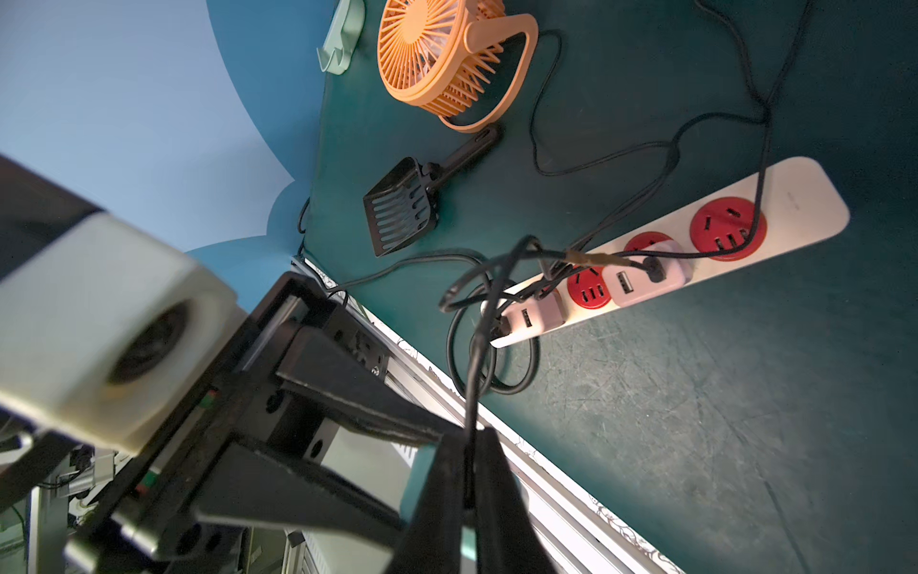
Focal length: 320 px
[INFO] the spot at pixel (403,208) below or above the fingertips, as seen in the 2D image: Above.
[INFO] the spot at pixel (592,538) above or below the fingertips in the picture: Below.
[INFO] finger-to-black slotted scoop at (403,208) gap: 37.4 cm.
